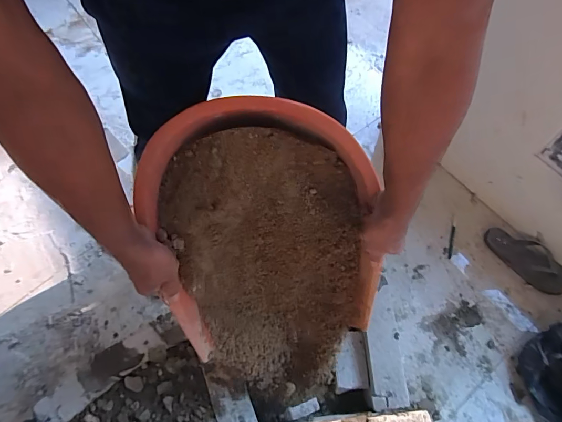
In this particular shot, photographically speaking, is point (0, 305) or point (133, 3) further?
point (0, 305)

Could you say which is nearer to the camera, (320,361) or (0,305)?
(320,361)

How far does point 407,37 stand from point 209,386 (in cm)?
78.3

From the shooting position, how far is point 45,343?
1016 mm

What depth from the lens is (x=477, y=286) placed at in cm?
104.9

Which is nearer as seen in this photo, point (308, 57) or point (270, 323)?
point (308, 57)

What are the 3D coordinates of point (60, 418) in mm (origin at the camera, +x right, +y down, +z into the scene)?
(-450, 423, 821)

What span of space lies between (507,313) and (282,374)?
66.0cm

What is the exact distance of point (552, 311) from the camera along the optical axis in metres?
1.009

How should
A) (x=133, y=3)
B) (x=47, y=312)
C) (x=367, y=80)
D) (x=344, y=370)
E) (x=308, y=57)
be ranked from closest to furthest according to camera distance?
(x=133, y=3) → (x=308, y=57) → (x=344, y=370) → (x=47, y=312) → (x=367, y=80)

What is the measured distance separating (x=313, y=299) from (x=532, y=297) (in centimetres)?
72.8

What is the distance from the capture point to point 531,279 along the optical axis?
3.426 ft

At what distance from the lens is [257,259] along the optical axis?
0.639 metres

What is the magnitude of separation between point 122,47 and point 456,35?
1.769ft

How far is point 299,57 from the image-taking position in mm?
627

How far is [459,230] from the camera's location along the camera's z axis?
3.731 feet

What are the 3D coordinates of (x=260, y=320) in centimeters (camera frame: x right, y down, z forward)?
(-3.8, 20.6, 72.2)

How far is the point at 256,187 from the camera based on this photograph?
0.596 m

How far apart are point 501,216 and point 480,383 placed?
0.497 meters

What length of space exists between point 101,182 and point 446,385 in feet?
3.095

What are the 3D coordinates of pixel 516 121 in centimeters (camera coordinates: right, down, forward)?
(60.4, -23.1, 91.5)

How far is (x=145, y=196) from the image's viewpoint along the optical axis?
0.579 m

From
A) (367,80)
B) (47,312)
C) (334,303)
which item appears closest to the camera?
(334,303)
